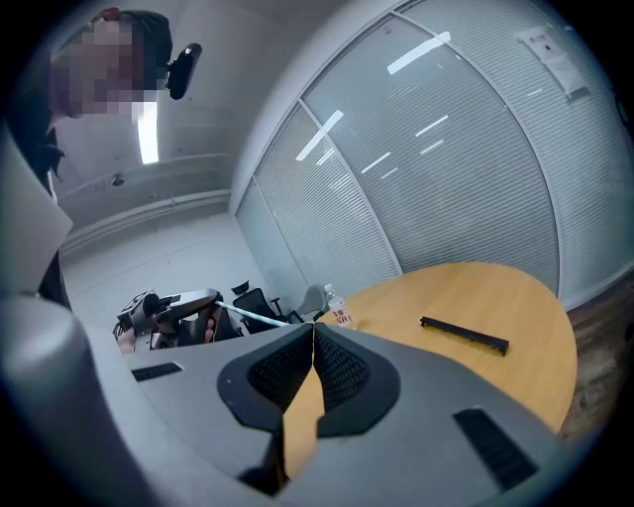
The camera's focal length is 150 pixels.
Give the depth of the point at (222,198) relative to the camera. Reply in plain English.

Estimated at 7.8 feet.

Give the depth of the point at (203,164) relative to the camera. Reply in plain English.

Estimated at 6.7 feet.

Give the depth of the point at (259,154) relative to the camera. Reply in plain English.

Estimated at 5.1 feet.

